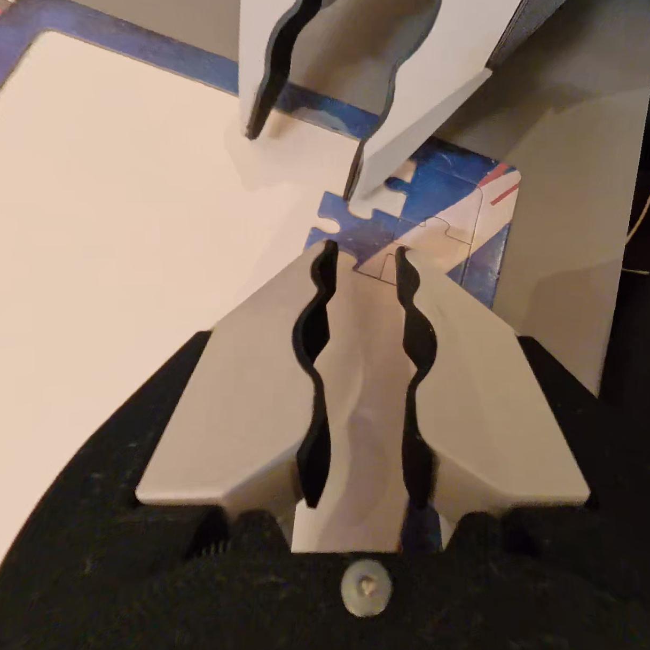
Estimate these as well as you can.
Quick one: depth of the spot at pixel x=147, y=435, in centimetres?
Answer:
Estimated at 7.8 cm.
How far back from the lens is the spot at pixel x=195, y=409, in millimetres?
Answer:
82 mm.
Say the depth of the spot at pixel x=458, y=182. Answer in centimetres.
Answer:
17.2 cm, roughly.
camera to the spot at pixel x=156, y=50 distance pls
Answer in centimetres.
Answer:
The depth is 17.6 cm.
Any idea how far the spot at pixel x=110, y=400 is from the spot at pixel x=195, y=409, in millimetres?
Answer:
They're about 84 mm apart.
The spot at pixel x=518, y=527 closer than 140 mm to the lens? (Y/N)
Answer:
Y.
